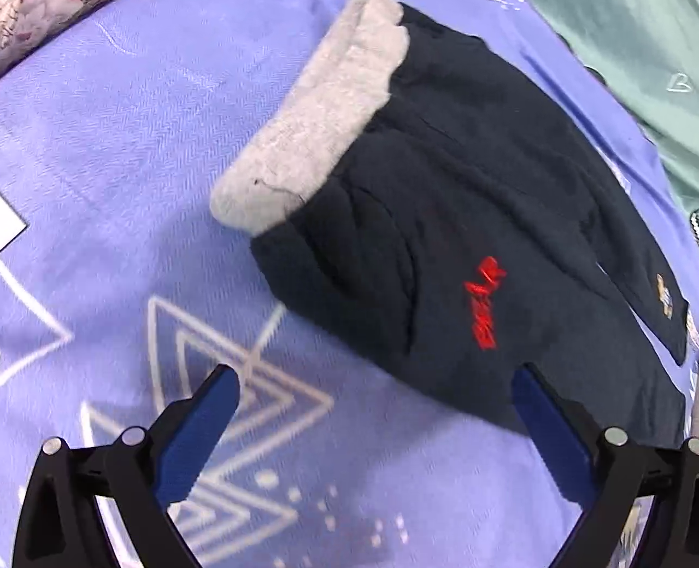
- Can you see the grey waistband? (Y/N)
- Y
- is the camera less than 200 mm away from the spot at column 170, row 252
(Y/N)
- Y
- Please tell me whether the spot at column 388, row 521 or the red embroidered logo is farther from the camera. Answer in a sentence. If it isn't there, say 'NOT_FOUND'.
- The red embroidered logo sits farther back.
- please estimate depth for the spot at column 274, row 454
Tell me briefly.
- Depth: 122 mm.
